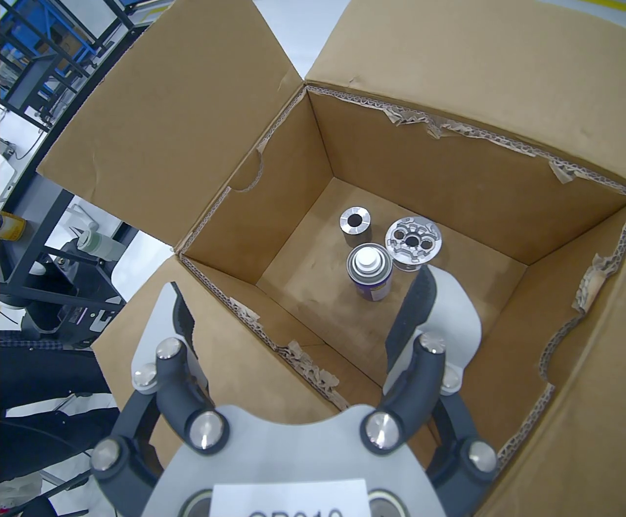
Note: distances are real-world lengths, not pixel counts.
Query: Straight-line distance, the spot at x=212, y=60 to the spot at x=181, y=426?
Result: The distance is about 25.5 cm.
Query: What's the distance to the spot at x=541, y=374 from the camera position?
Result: The spot at x=541, y=374 sits about 14.2 cm away.
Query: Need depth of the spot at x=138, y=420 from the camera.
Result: Estimated at 6.9 cm.
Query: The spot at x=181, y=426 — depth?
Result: 6.2 cm or so.
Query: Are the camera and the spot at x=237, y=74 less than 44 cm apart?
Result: yep
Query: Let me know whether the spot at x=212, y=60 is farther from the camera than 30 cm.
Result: nope
